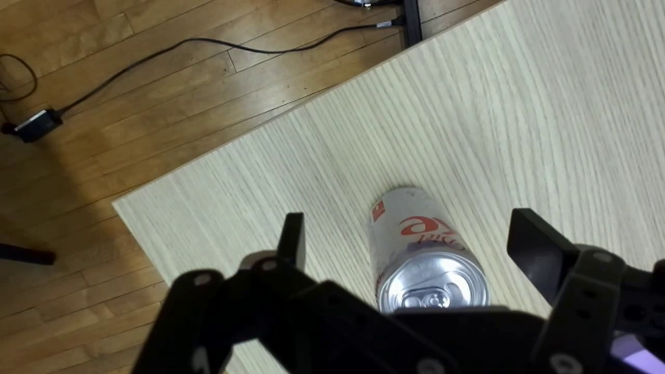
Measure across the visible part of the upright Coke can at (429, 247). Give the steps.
Physical size ≈ 5.4 cm
Endpoints: (370, 256), (465, 242)
Size in the image = √((465 - 370)² + (256 - 242)²) = 96 px
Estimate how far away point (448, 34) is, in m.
0.25
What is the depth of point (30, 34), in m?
0.95
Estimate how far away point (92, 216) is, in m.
1.09
